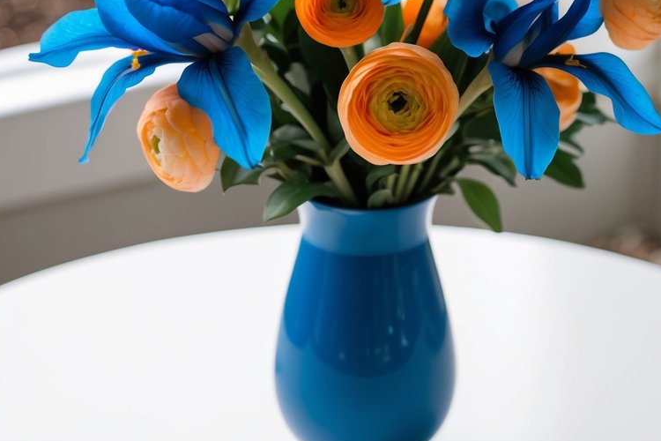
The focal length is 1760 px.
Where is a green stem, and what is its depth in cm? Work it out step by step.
Pixel: (294, 109)
Endpoints: (243, 30), (356, 204)
Size in the image = sqrt((356 - 243)**2 + (204 - 30)**2) = 207 px
Actual size ~ 14.2 cm
Depth = focal length * actual size / size in the image = 1760 * 14.2 / 207 = 120.7 cm
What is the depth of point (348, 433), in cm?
128.9
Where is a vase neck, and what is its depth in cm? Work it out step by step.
Pixel: (366, 227)
Endpoints: (301, 228), (428, 225)
Size in the image = sqrt((428 - 301)**2 + (228 - 225)**2) = 127 px
Actual size ~ 9.1 cm
Depth = focal length * actual size / size in the image = 1760 * 9.1 / 127 = 126.1 cm
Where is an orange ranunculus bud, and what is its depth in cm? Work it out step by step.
Pixel: (397, 105)
Endpoints: (364, 158), (430, 51)
Size in the image = sqrt((430 - 364)**2 + (158 - 51)**2) = 126 px
Actual size ~ 7.9 cm
Depth = focal length * actual size / size in the image = 1760 * 7.9 / 126 = 110.3 cm
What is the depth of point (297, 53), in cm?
127.5
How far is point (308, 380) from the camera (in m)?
1.29
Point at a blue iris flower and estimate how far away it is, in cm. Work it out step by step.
Pixel: (177, 41)
Endpoints: (68, 13), (268, 94)
Size in the image = sqrt((268 - 68)**2 + (94 - 13)**2) = 216 px
Actual size ~ 13.5 cm
Depth = focal length * actual size / size in the image = 1760 * 13.5 / 216 = 110.0 cm
